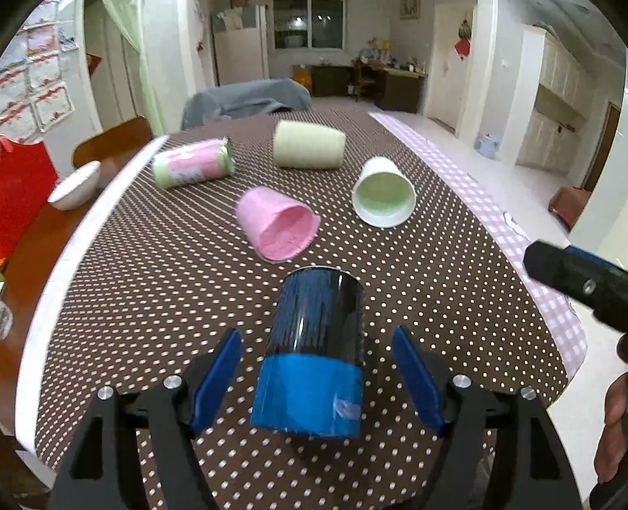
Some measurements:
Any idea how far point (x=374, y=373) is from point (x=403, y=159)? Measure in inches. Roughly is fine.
around 16in
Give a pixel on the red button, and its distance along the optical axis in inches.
I can't spot any red button.
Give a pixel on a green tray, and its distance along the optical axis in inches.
I don't see a green tray.
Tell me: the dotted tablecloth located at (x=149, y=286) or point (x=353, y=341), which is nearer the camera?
point (x=353, y=341)
